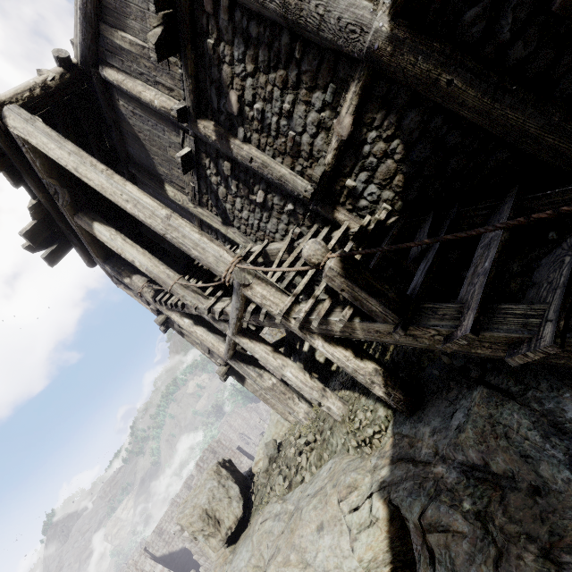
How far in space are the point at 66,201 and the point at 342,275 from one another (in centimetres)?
686

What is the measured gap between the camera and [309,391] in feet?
19.8

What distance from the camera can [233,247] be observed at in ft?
26.9

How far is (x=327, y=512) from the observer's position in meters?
4.60

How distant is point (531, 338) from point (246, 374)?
708 cm

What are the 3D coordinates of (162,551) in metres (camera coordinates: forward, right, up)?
(30.20, -13.07, -28.08)

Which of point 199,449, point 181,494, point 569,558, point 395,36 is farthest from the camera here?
point 199,449

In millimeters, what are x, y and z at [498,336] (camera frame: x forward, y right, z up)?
(2230, 1655, -394)

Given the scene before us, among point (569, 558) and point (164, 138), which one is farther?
point (164, 138)

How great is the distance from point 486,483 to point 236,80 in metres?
5.89

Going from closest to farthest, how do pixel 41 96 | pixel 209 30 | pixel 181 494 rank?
pixel 209 30 → pixel 41 96 → pixel 181 494

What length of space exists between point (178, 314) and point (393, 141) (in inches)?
279

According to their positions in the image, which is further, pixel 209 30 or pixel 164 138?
pixel 164 138

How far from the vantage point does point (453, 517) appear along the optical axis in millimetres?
2482

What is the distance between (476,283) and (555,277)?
1.74ft

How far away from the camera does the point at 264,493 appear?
8.32 meters

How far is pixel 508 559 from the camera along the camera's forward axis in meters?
1.90

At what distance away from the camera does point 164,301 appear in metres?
7.73

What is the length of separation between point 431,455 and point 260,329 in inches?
329

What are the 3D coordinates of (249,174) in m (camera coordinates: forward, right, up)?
(5.80, -0.73, 2.26)

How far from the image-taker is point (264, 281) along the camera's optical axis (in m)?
4.25

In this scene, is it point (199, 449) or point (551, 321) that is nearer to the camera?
point (551, 321)

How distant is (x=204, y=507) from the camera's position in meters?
8.45
